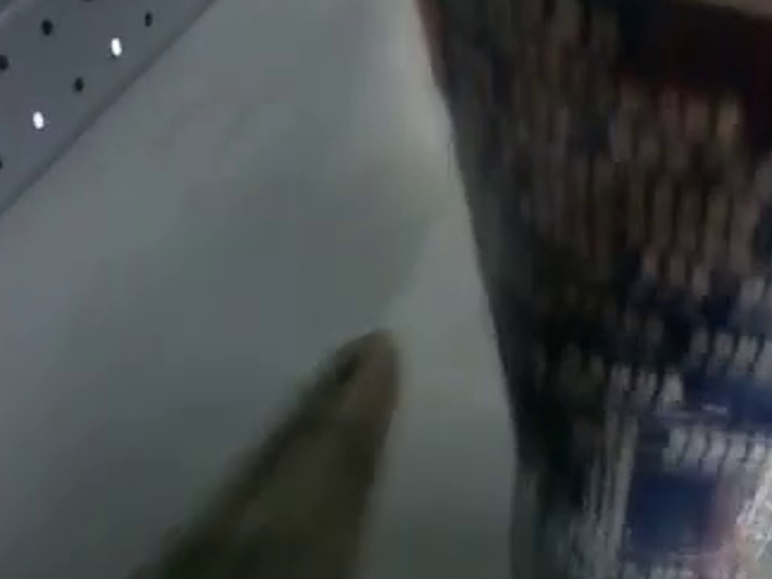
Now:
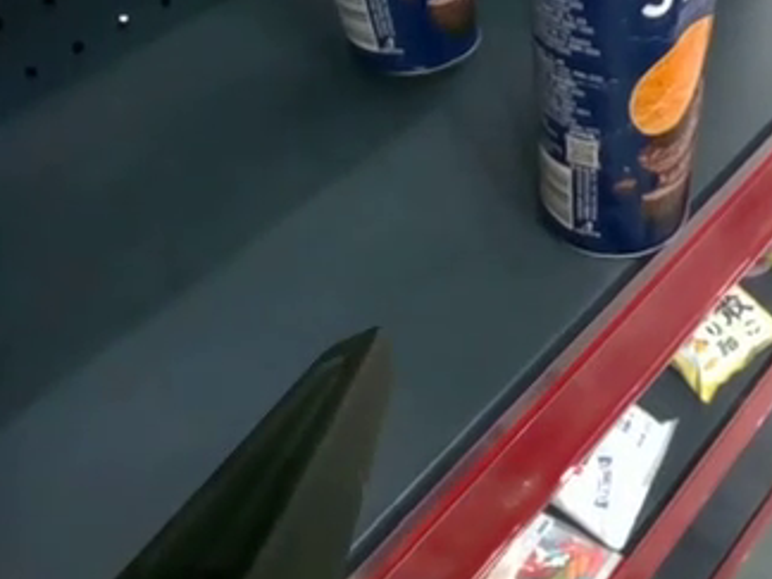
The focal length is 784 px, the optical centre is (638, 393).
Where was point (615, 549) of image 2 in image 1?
out of view
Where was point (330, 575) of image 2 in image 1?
on the gripper
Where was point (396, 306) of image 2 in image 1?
out of view
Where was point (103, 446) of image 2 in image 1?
out of view
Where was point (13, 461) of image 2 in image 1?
out of view
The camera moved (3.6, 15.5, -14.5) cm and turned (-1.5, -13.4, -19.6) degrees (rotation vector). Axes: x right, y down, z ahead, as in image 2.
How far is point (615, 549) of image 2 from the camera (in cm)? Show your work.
Match in image 1: out of view, so can't triangulate
Estimated depth ≈ 69.8 cm
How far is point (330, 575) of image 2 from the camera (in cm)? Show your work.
Match in image 1: it moves with the camera, so can't triangulate
Estimated depth ≈ 10.1 cm
